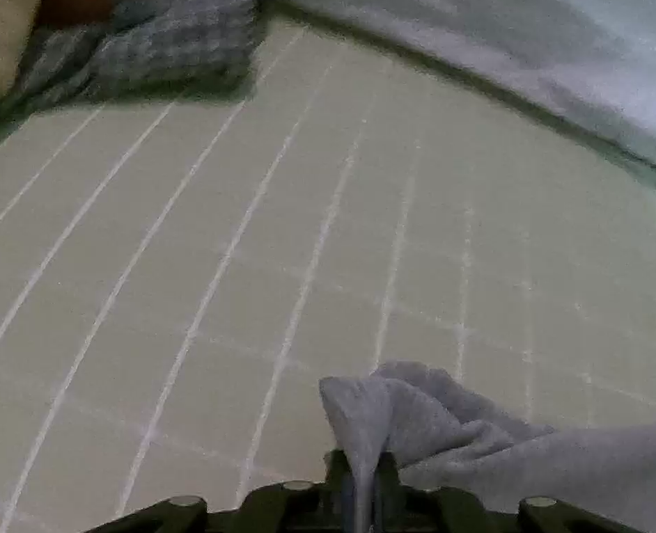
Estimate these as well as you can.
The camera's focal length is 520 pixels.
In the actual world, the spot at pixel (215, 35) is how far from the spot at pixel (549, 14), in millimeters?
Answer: ~256 mm
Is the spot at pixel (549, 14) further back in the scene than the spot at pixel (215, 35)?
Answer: Yes
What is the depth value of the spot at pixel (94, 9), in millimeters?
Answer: ~266 mm
